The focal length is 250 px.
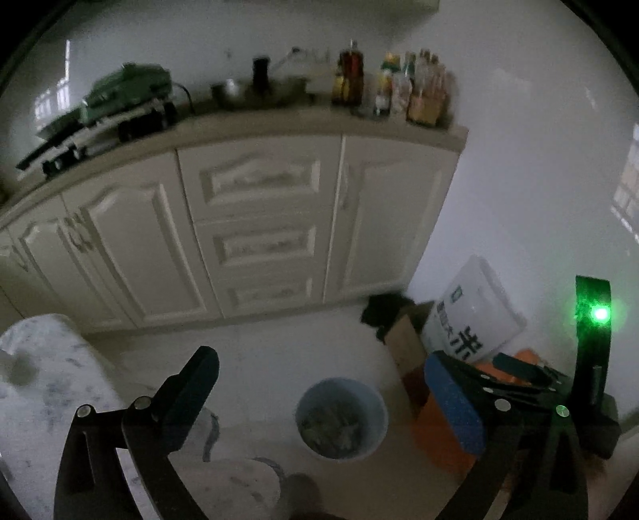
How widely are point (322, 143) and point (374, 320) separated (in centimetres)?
77.6

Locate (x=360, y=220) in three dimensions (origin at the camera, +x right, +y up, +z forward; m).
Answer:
(0.114, 0.200, 0.793)

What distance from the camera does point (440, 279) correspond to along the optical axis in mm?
927

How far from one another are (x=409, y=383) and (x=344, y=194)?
716mm

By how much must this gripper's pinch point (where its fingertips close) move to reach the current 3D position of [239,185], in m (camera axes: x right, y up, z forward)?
(-0.217, 0.285, 0.461)

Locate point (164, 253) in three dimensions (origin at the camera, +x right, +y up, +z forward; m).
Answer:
(-0.484, 0.091, 0.662)

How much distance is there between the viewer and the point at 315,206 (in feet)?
2.323

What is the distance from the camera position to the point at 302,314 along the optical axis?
1135mm

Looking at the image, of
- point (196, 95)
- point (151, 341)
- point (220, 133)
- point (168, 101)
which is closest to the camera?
point (220, 133)

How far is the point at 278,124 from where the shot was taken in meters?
0.504

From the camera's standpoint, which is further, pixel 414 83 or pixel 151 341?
pixel 151 341

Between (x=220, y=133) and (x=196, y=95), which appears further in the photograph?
(x=196, y=95)

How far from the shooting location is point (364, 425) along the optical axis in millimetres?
733

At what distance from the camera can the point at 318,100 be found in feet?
2.626

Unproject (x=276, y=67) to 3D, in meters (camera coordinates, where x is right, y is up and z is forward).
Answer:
(-0.196, 0.877, 0.752)

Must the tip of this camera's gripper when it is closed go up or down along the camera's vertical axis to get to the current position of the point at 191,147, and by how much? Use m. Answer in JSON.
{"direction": "up", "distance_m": 0.351}

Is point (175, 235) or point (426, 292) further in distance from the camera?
point (426, 292)

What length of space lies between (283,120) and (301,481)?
3.409 feet

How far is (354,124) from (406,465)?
1.063 m

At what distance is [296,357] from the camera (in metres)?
0.994

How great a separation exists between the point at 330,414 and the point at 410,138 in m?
0.889

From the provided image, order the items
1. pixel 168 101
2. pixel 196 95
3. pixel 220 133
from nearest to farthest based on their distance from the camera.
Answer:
1. pixel 220 133
2. pixel 168 101
3. pixel 196 95

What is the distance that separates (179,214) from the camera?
590 millimetres

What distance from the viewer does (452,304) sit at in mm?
715

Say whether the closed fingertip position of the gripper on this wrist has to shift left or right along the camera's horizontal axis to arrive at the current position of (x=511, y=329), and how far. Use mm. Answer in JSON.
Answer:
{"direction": "right", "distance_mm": 492}

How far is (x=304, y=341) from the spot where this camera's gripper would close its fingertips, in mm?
939

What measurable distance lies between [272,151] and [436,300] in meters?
0.814
